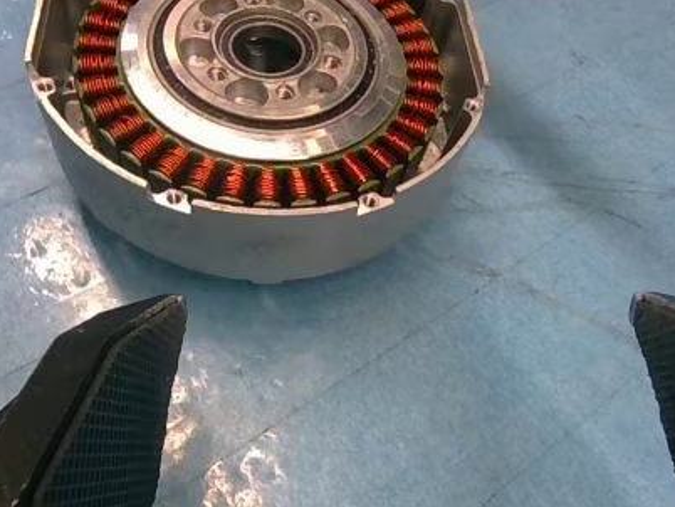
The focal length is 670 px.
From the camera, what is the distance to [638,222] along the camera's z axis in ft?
0.550

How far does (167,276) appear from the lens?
0.145m

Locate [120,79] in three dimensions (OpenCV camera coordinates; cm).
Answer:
(-4.5, -3.6, 13.6)

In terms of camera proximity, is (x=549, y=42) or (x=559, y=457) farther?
(x=549, y=42)

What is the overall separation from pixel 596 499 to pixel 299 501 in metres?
0.059

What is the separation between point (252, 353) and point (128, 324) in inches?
2.24

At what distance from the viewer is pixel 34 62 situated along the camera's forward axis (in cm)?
12.5

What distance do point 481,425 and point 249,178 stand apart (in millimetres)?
69

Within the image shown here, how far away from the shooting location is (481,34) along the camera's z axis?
0.194 meters

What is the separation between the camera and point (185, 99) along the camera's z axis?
13.3 centimetres

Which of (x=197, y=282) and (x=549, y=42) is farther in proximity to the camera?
(x=549, y=42)

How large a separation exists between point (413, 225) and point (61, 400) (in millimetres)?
84

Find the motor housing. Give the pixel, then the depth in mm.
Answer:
[261,57], 154 mm

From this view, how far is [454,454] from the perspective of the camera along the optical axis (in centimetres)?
13.4

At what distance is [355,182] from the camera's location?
13.2cm

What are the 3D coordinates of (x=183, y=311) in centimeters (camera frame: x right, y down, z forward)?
(-2.3, 0.9, 10.1)

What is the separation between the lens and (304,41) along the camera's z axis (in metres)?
0.148

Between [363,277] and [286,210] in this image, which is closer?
[286,210]
